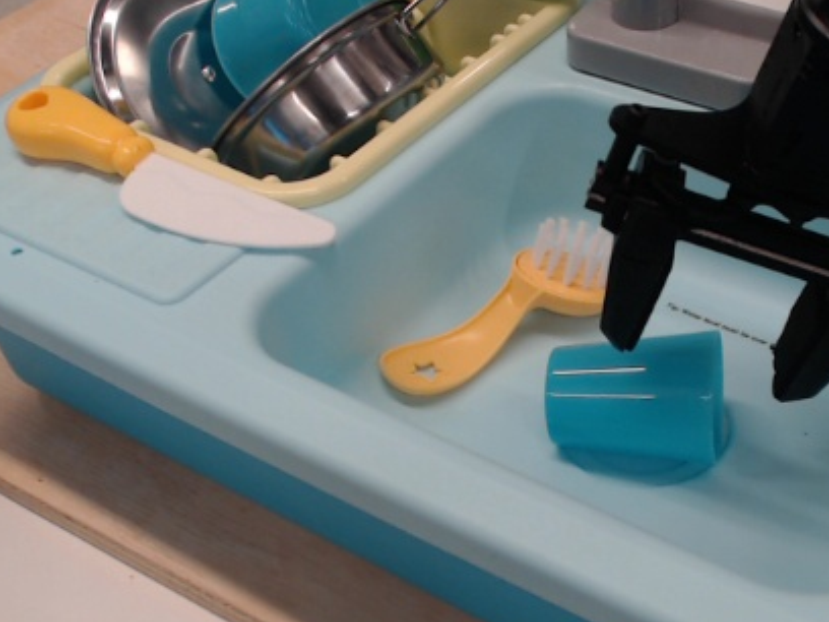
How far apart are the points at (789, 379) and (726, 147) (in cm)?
7.5
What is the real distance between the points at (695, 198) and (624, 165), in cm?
2.3
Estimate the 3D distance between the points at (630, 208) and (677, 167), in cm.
1.7
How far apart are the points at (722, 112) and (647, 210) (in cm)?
3.7
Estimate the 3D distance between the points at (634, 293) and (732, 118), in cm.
5.3
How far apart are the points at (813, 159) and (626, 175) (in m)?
0.051
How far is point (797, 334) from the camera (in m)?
0.365
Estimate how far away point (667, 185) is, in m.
0.322
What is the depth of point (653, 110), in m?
0.320
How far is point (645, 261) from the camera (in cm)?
32.8
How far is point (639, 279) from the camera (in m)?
0.333
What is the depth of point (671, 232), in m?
0.321
